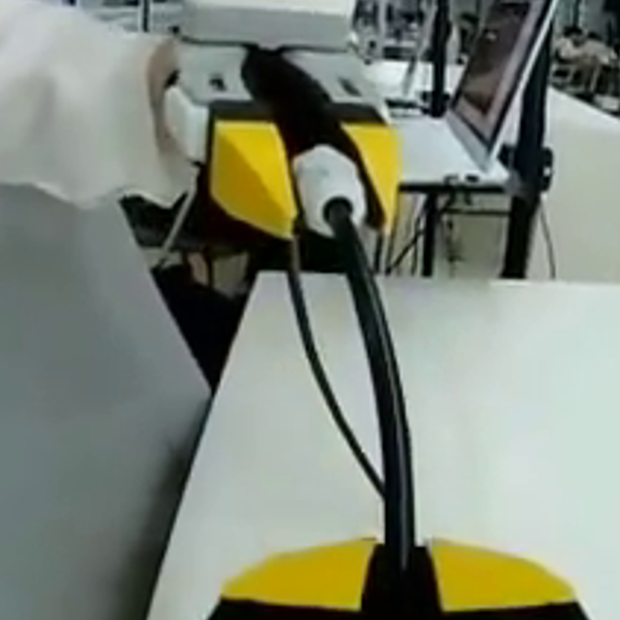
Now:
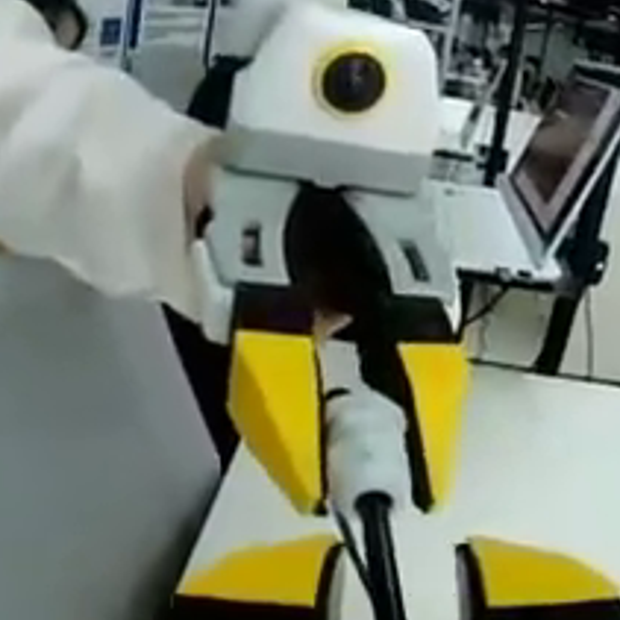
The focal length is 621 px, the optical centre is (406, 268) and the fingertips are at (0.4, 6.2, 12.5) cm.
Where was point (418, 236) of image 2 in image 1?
[349, 73]
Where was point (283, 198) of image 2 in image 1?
[236, 56]
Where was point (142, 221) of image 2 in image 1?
[114, 127]
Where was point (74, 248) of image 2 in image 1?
[52, 171]
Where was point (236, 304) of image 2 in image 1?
[211, 115]
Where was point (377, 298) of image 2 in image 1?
[321, 107]
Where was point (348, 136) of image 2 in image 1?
[283, 4]
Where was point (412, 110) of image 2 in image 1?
out of view
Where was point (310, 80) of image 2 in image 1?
out of view
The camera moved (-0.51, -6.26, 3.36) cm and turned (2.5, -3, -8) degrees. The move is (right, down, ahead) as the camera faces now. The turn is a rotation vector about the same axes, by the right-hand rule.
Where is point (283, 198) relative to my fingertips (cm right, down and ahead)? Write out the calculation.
In image 1: (236, 56)
Lens distortion: too large to triangulate
Depth ≈ 21.9 cm
Right of the camera = (x - centre x) * depth / focal length = (283 - 406) * 21.9 / 621 = -4.3 cm
Down from the camera = (y - centre y) * depth / focal length = (198 - 268) * 21.9 / 621 = -2.5 cm
From the fingertips = (right, down, depth) - fingertips = (-4.3, -2.5, 21.9) - (0.4, 6.2, 12.5) = (-4.7, -8.7, 9.4) cm
Between the fingers? no
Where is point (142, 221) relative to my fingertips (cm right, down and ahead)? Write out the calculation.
In image 1: (114, 127)
Lens distortion: too large to triangulate
Depth ≈ 28.4 cm
Right of the camera ≈ -12.9 cm
Down from the camera ≈ -2.3 cm
From the fingertips = (right, down, depth) - fingertips = (-12.9, -2.3, 28.4) - (0.4, 6.2, 12.5) = (-13.3, -8.5, 15.9) cm
Between the fingers? no
